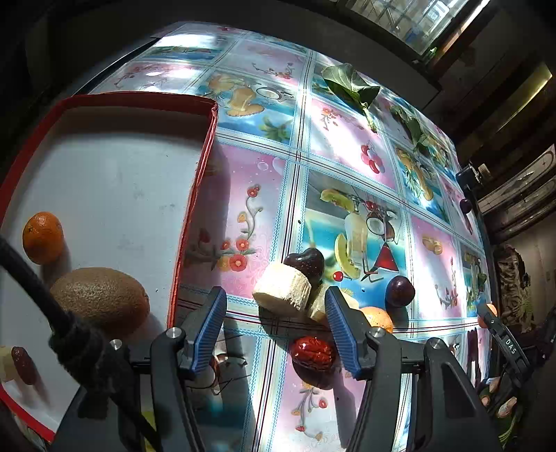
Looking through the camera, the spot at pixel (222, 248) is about 14cm away.
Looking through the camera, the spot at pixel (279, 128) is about 20cm away.
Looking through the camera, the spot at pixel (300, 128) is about 21cm away.
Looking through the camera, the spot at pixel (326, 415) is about 11cm away.
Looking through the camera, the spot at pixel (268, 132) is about 20cm away.
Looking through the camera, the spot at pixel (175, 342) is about 7cm away.
